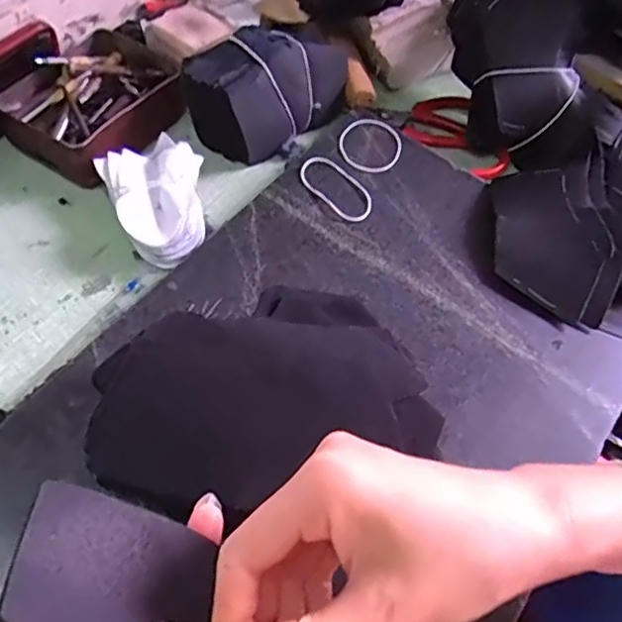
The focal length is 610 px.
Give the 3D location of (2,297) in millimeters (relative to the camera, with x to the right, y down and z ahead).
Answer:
(-220, -10, 437)

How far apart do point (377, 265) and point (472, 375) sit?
10.5 cm

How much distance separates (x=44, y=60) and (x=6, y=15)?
42 millimetres

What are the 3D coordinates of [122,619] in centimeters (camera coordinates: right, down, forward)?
(-6.7, 11.0, 21.9)

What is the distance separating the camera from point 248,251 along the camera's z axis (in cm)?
44.7

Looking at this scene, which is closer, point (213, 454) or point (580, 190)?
point (213, 454)

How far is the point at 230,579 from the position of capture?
219 mm

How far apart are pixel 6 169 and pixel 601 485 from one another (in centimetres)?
48.7

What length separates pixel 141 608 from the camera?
22.9cm

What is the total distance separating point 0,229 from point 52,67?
0.479 feet

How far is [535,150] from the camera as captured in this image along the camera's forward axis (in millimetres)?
537

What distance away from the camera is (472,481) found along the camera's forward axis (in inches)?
9.40

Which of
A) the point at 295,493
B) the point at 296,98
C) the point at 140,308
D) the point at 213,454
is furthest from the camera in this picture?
the point at 296,98

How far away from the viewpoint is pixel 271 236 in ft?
1.499

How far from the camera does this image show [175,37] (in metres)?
0.515

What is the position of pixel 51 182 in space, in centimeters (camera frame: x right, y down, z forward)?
(-21.2, -10.5, 50.2)

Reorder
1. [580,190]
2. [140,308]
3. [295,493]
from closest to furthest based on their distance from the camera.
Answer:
[295,493] → [140,308] → [580,190]

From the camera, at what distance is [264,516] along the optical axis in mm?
220

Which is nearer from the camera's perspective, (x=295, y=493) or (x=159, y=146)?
(x=295, y=493)

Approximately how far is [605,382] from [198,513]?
0.292m

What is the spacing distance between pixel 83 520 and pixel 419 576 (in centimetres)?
13.0

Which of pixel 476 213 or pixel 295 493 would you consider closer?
pixel 295 493

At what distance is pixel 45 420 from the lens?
371 millimetres
